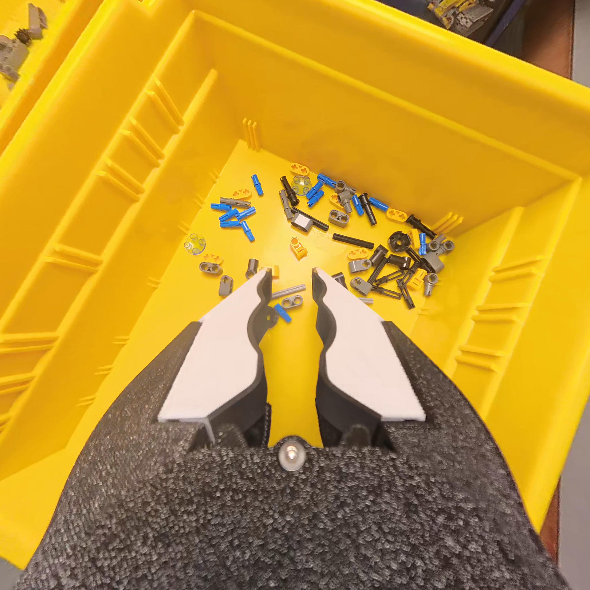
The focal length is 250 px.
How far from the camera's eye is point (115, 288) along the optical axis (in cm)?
15.3

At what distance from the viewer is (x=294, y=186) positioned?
188 millimetres

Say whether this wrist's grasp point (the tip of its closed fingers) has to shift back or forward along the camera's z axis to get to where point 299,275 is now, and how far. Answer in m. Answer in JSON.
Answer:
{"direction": "forward", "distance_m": 0.032}

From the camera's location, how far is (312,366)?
0.18m

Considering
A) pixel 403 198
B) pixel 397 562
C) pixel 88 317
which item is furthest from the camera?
pixel 403 198

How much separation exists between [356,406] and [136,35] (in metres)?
0.17

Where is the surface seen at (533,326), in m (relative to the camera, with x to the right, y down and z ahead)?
(0.097, 0.013, 0.101)

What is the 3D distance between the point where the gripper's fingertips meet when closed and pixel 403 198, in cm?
9.6

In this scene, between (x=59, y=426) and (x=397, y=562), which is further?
(x=59, y=426)

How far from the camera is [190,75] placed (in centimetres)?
13.8

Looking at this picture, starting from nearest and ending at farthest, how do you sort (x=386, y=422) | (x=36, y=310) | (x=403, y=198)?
(x=386, y=422), (x=36, y=310), (x=403, y=198)

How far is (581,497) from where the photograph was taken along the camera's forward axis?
4.46 inches

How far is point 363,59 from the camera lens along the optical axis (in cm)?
11.0

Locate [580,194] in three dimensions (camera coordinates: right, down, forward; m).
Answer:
(0.124, -0.043, 0.107)

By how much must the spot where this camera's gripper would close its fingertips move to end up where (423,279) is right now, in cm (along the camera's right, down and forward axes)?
(9.3, 0.3, 2.7)

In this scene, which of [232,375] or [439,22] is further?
[439,22]

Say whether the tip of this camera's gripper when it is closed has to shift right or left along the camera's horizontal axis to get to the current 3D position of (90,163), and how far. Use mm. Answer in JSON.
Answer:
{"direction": "left", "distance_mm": 93}

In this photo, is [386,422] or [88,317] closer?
[386,422]

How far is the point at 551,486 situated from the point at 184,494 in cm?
10.5

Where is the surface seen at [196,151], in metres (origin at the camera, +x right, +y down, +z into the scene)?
(-0.065, -0.095, 0.163)

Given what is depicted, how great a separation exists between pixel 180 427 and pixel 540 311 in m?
0.14

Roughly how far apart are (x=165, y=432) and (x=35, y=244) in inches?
4.35

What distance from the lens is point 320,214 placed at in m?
0.19

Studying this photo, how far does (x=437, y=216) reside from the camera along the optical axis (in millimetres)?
174

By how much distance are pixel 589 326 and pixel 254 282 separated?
124 mm

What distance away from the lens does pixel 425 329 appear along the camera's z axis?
6.41 inches

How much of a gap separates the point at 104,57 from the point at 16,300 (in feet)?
0.36
